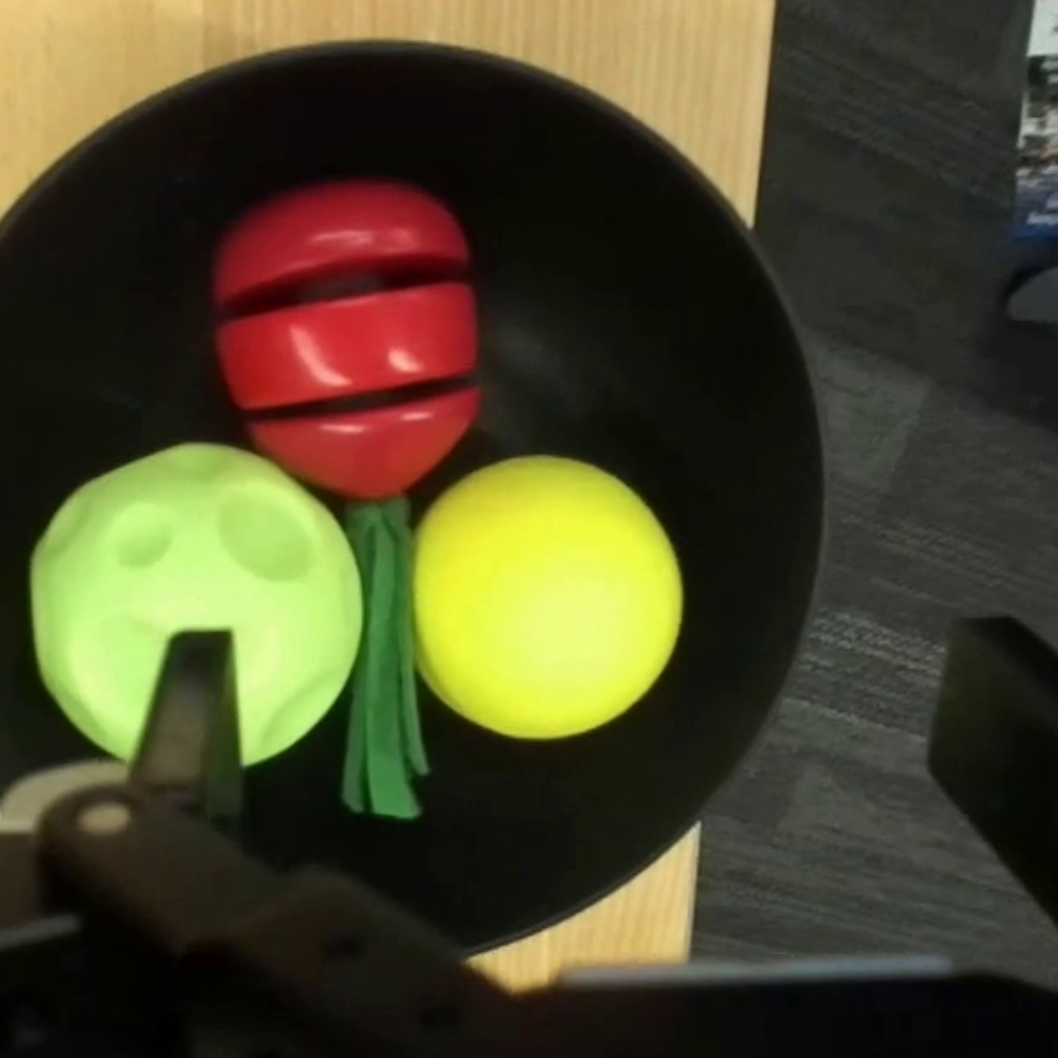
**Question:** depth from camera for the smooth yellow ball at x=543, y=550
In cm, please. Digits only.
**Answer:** 26.6

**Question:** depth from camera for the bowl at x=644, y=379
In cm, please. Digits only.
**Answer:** 29.6

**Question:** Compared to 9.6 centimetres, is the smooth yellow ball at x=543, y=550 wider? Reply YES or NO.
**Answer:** NO.

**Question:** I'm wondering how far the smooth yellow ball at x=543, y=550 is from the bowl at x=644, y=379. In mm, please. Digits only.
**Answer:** 57

